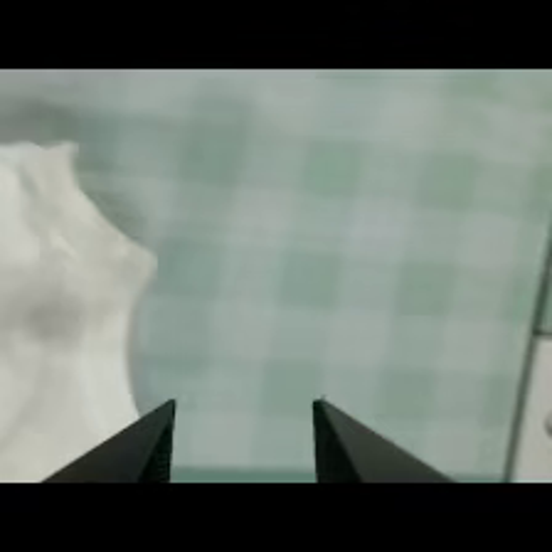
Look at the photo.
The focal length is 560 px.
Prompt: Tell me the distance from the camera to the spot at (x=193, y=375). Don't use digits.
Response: Three hundred seventy-four millimetres.

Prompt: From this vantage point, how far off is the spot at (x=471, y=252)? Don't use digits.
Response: Three hundred ninety-nine millimetres.

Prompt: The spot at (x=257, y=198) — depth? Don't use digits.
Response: Three hundred seventy-eight millimetres.

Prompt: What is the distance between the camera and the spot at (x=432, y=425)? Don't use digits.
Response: Three hundred ninety-six millimetres.

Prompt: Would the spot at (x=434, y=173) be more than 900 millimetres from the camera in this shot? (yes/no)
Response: No.

